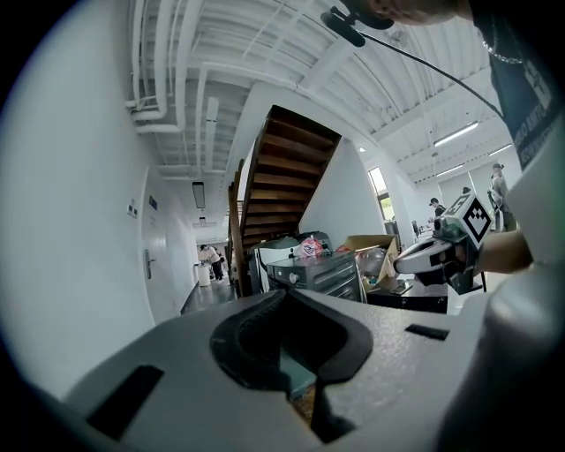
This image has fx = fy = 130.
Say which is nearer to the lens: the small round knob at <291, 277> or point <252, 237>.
the small round knob at <291, 277>
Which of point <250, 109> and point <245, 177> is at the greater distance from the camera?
point <245, 177>
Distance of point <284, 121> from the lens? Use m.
around 1.40 m
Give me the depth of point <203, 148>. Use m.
around 1.53 m
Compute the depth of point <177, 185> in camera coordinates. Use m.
around 2.38 m
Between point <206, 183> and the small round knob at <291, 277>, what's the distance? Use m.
around 2.84 m
